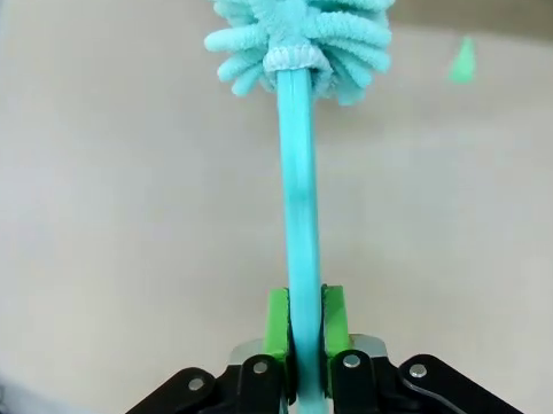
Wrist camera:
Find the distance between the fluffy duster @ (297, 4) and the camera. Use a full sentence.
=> The camera's distance to the fluffy duster @ (297, 4) comes out to 12.7 cm.
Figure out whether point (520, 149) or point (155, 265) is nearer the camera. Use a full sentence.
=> Of point (155, 265) and point (520, 149), the shallower in depth is point (520, 149).
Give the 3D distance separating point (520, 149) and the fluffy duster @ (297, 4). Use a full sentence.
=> The real-world distance between point (520, 149) and the fluffy duster @ (297, 4) is approximately 27.0 cm.
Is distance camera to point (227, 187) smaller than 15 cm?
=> no
